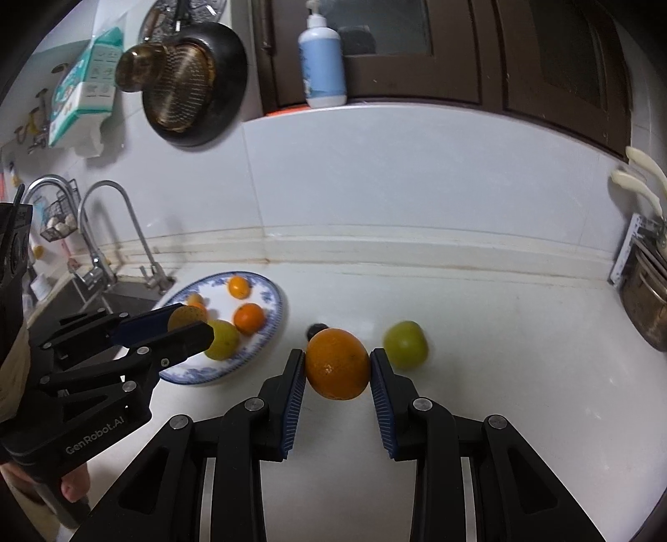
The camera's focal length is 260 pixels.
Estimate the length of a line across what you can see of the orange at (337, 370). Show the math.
Actual span ~ 3.2 cm
Endpoints: (337, 329), (337, 399)
Span in the image = 399 - 329 = 70 px
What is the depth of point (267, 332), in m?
0.30
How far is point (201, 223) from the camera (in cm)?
45.2
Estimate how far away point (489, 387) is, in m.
0.22
